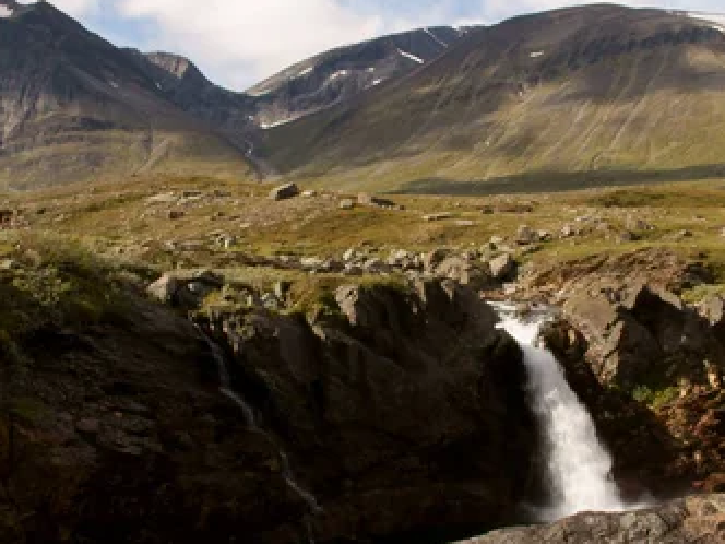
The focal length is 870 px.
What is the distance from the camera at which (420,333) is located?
36206 millimetres

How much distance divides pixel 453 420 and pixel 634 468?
915 centimetres

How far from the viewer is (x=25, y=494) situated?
23014 millimetres

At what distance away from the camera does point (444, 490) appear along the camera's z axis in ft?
114

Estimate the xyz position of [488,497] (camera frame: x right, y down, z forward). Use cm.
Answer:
(518, 927, 3559)

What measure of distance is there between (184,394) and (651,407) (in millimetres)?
20789

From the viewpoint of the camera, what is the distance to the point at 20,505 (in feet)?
74.4

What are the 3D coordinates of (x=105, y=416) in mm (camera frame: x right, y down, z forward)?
(-7713, 4343, 26310)

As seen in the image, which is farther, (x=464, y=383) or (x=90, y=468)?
(x=464, y=383)

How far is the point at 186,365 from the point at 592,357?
18.6 meters

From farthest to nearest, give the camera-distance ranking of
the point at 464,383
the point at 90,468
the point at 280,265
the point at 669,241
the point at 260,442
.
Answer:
the point at 669,241, the point at 280,265, the point at 464,383, the point at 260,442, the point at 90,468

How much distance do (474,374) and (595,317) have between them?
7.06 m

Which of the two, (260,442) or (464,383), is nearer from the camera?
(260,442)

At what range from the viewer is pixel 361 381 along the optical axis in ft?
107

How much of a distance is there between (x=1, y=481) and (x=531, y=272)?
45714 mm

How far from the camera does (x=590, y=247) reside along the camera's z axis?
66.9 metres

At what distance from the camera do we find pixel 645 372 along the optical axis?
38139mm

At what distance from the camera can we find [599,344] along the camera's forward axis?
3872 cm

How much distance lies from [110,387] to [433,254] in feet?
126

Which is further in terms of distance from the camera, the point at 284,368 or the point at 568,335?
the point at 568,335

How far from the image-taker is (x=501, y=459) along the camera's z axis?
36.6 m

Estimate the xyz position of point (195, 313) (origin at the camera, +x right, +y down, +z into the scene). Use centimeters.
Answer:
(-606, 151, 3170)

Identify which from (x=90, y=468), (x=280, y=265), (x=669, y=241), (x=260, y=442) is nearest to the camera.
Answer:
(x=90, y=468)
